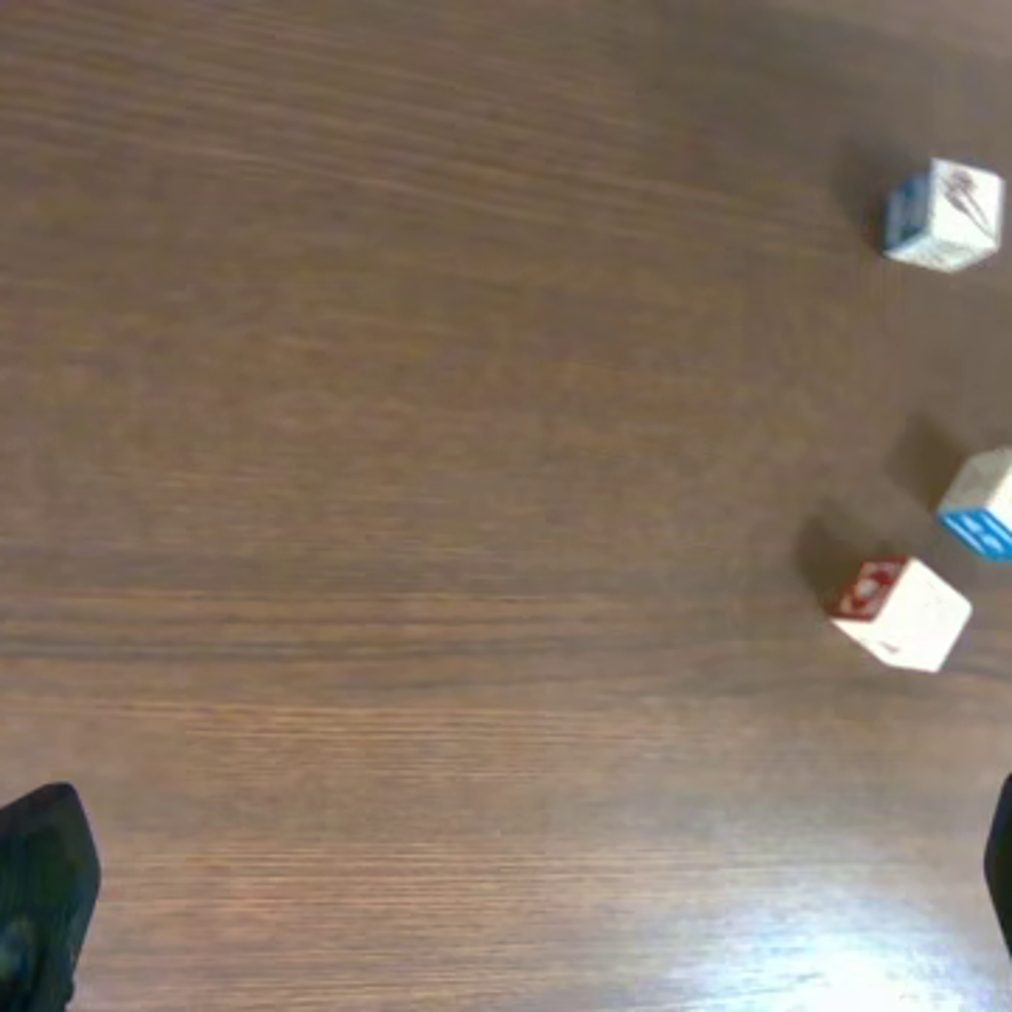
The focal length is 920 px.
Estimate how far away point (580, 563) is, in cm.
32.8
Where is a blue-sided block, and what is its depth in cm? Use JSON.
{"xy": [974, 524], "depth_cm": 35.1}
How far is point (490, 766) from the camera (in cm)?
31.4
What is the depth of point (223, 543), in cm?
29.8
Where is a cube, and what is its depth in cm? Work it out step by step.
Location: (898, 608)
Opposite edges: (858, 578), (949, 649)
Size in pixels = sqrt((949 - 858)^2 + (649 - 578)^2) = 115 px
Physical size: about 4.0 cm
Distance from the camera = focal length * physical size / size in pixels = 920 * 4.0 / 115 = 32.0 cm
